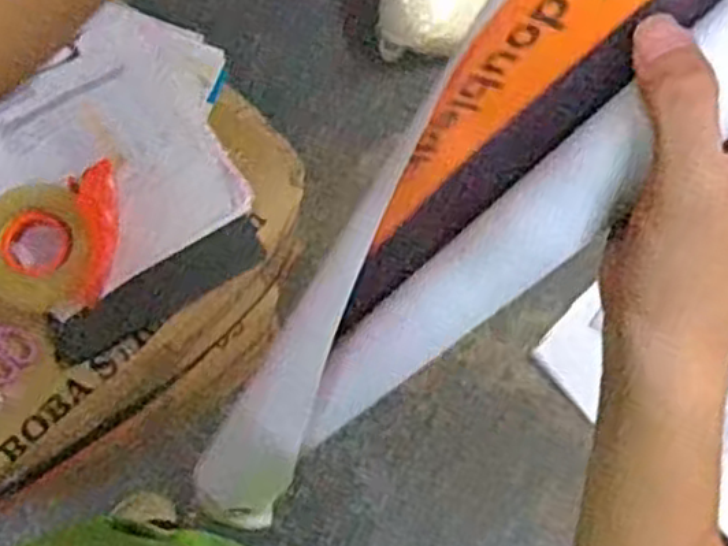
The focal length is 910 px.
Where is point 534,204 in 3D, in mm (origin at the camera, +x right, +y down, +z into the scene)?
(66, -27, 368)

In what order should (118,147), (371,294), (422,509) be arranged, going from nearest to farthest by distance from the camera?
(371,294) → (118,147) → (422,509)

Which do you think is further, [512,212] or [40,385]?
[40,385]

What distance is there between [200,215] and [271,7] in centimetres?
28.5

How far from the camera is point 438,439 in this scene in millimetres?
1555

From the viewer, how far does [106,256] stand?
963 mm

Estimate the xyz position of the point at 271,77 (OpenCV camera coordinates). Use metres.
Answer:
(-0.119, -0.248, 1.142)

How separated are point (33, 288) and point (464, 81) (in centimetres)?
74.2

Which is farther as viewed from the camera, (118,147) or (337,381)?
(118,147)

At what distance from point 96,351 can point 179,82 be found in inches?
13.24

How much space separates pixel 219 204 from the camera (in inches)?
40.06

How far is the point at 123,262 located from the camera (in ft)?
3.20

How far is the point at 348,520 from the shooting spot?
1566 mm

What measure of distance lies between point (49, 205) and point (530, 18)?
2.490 ft

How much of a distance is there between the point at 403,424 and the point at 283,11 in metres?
0.76

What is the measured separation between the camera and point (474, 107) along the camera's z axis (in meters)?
0.34

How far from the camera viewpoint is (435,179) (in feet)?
1.24

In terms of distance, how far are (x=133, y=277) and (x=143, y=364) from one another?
0.354 ft

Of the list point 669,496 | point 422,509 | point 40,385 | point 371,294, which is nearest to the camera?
point 669,496

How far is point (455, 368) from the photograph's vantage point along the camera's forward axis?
1.54 meters

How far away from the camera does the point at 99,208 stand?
0.96m

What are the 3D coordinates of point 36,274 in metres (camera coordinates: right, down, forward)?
(-0.355, 0.001, 0.955)

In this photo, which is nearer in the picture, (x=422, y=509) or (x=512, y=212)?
(x=512, y=212)
